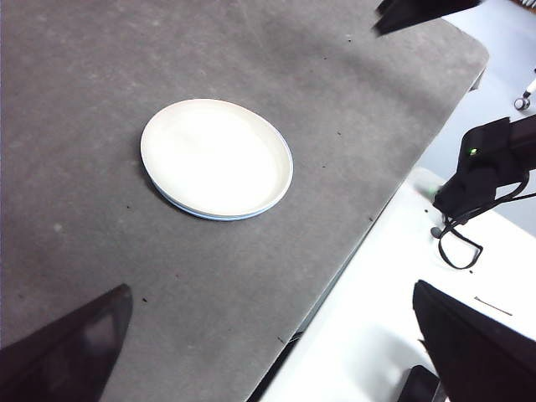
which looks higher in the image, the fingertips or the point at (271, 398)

the fingertips

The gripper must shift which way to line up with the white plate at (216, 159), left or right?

left

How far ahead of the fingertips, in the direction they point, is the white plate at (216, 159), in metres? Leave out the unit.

0.42

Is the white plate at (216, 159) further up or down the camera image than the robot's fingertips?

up

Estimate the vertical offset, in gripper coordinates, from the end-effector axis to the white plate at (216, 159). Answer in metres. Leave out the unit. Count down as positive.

0.06

